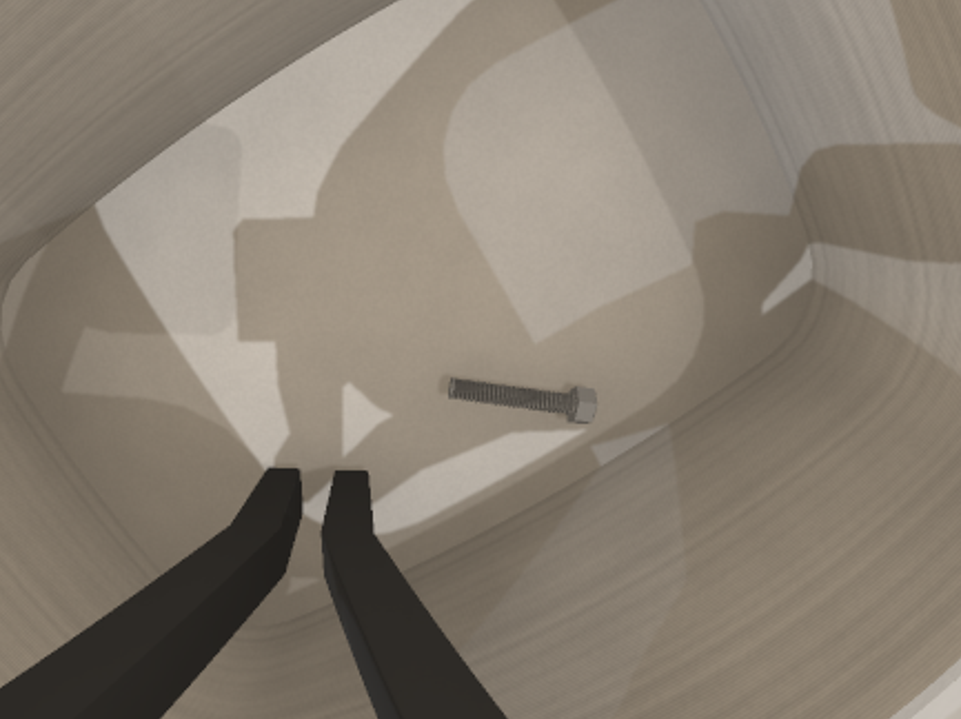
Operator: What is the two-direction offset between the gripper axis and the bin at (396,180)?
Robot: right by 1.5 cm, up by 5.8 cm
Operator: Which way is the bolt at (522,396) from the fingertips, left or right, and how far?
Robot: right by 3.7 cm
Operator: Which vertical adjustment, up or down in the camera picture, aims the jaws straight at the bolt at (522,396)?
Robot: up
